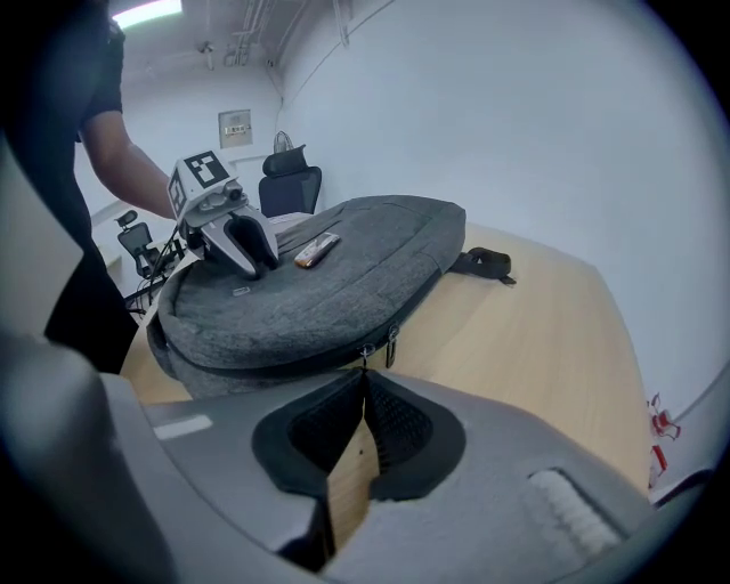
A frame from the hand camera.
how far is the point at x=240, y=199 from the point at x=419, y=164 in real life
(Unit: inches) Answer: 31.4 inches or so.
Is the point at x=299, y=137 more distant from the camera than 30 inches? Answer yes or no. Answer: yes
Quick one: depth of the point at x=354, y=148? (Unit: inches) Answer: It's 38.3 inches away.
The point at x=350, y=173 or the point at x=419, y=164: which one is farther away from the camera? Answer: It would be the point at x=350, y=173.
